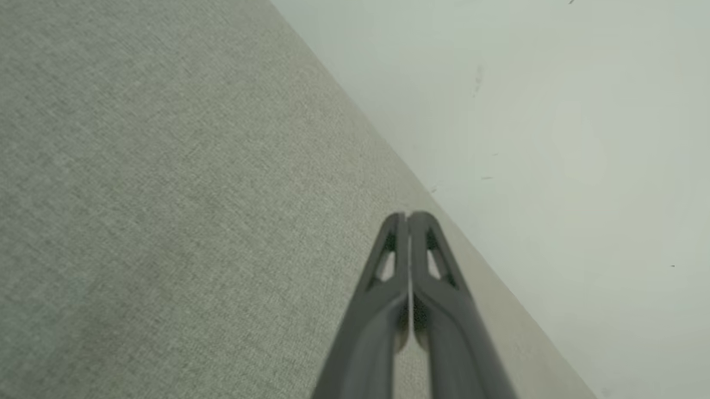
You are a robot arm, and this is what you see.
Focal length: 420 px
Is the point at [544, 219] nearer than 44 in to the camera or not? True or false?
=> True
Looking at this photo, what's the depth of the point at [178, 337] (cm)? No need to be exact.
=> Depth: 16 cm.
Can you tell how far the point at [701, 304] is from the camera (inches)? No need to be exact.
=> Estimated at 26 in.
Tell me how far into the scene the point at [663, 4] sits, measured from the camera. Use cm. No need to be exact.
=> 43 cm.
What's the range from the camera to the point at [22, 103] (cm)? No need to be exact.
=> 15 cm.
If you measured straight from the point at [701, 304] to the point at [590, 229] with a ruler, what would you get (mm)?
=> Roughly 251 mm in a straight line.
